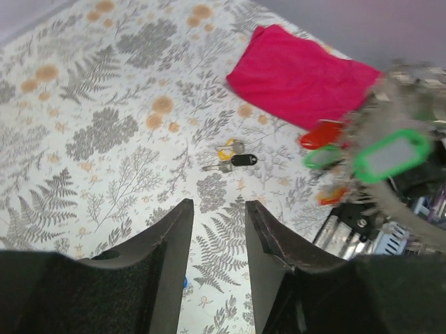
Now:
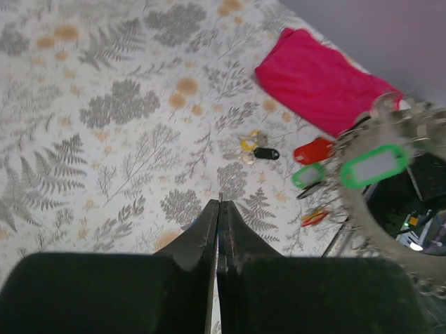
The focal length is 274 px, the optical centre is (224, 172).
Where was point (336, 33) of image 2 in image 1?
[312, 21]
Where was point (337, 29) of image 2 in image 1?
[312, 16]
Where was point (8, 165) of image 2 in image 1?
[9, 206]
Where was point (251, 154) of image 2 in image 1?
[228, 162]
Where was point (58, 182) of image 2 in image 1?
[53, 215]
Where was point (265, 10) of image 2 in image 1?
[236, 11]
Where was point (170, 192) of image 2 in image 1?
[154, 211]
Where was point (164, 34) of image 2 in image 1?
[137, 56]
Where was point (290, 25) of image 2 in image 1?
[262, 23]
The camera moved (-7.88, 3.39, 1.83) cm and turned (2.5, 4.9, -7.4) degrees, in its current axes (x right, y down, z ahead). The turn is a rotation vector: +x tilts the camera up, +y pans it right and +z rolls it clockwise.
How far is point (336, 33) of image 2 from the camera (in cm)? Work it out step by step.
Match in image 1: (312, 21)
Lens distortion: small
Corrected for the turn = (312, 21) rotated by (-2.5, -4.9, 7.4) degrees = (302, 50)
Parallax in x = 302 - 336 = -34 px
Pixels from centre = 302 - 224 = 78 px
Depth = (focal length * move right - pixels from centre * move ahead) / parallax = (274 * (-7.88) - 78 * 1.83) / (-34) = (-2159.12 - 142.74) / (-34) = -2301.86 / (-34) = 67.7 cm
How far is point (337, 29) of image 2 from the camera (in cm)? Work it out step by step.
Match in image 1: (312, 16)
Lens distortion: small
Corrected for the turn = (312, 16) rotated by (-2.5, -4.9, 7.4) degrees = (303, 46)
Parallax in x = 303 - 337 = -34 px
Pixels from centre = 303 - 224 = 79 px
Depth = (focal length * move right - pixels from centre * move ahead) / parallax = (274 * (-7.88) - 79 * 1.83) / (-34) = (-2159.12 - 144.57) / (-34) = -2303.69 / (-34) = 67.8 cm
